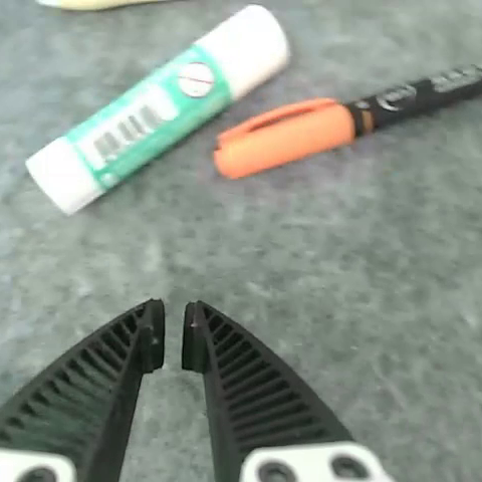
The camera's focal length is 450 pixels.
Prompt: How wide is the glue stick @ (160, 105) from the gripper's point of view?
Response: 1.9 cm

Prompt: the depth at the orange marker @ (289, 135)?
Response: 13.2 cm

Prompt: Please determine how far apart the orange marker @ (289, 135) and the glue stick @ (160, 105) are.
Response: 3.8 cm

Prompt: Let me know the length of the glue stick @ (160, 105).
Response: 8.2 cm

